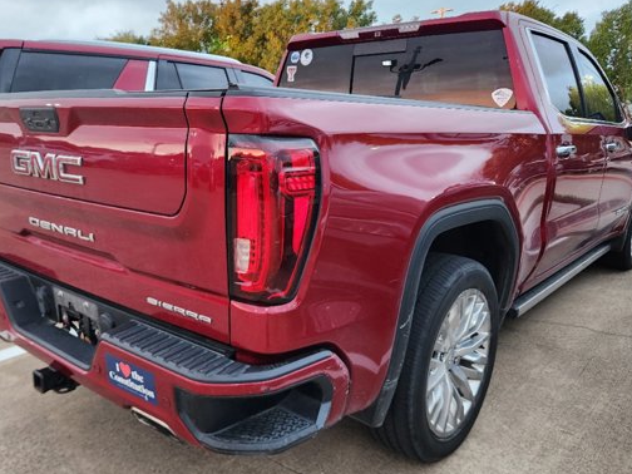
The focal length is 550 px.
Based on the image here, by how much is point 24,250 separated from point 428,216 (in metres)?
1.69

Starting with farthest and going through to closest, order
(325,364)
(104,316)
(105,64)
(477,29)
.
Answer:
1. (105,64)
2. (477,29)
3. (104,316)
4. (325,364)

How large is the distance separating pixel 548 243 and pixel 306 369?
6.76ft

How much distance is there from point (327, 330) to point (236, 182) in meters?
0.52

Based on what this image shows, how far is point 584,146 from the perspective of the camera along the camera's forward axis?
3382 millimetres

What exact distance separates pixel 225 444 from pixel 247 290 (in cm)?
46

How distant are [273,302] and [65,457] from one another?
1498 millimetres

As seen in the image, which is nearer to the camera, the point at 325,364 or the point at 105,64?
the point at 325,364

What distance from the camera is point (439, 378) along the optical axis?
230cm

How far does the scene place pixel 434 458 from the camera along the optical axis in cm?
232

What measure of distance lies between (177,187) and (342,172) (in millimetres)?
481

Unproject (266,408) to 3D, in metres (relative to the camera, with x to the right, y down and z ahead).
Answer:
(-0.16, 0.53, 1.72)

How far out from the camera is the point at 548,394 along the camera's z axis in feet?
9.84

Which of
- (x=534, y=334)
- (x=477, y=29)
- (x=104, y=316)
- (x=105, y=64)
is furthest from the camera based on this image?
(x=105, y=64)

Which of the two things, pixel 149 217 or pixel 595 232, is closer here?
pixel 149 217

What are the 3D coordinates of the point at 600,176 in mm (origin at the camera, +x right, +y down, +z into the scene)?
(1889, -404, 3764)

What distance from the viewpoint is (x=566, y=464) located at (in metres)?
2.39

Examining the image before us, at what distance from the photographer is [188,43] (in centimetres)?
3541

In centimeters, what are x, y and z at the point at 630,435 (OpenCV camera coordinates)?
(147, 93, 263)

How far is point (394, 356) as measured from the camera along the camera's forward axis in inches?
75.7

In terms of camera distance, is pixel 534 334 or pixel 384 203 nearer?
pixel 384 203

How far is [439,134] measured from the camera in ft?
6.63

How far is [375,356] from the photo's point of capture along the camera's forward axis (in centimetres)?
183
